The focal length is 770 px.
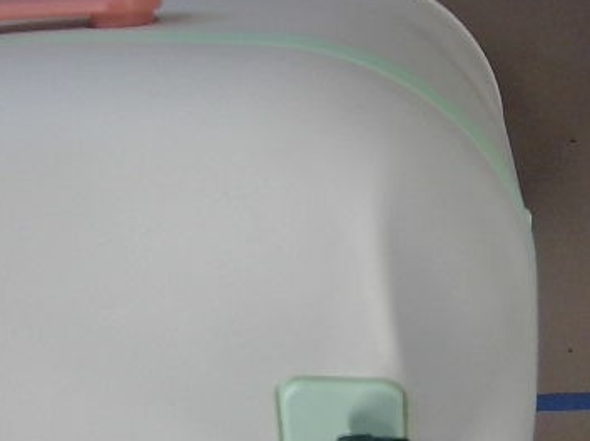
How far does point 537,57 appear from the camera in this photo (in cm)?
29.3

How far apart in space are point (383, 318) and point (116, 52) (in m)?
0.075

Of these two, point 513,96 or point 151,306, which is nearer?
point 151,306

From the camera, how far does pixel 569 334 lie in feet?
1.125

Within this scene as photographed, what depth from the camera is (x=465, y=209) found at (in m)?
0.145

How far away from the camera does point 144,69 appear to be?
15.0 cm

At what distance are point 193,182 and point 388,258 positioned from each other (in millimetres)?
38

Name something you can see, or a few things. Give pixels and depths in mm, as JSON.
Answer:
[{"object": "lid", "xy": [112, 306], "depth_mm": 155}, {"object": "button", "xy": [338, 410], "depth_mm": 154}]

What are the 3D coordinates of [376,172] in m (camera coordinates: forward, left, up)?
(0.139, -0.015, 0.009)

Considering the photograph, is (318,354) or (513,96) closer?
(318,354)

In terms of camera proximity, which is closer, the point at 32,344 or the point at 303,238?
the point at 303,238

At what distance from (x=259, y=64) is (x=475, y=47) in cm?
17.0

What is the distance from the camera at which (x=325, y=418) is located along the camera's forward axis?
0.155 metres

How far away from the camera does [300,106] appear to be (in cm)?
14.0

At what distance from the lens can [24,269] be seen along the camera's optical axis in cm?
15.6

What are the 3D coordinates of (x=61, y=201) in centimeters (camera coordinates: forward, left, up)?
(15.0, 4.5, 0.4)

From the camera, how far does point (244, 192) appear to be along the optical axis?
5.55 inches

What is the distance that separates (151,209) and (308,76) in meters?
0.039
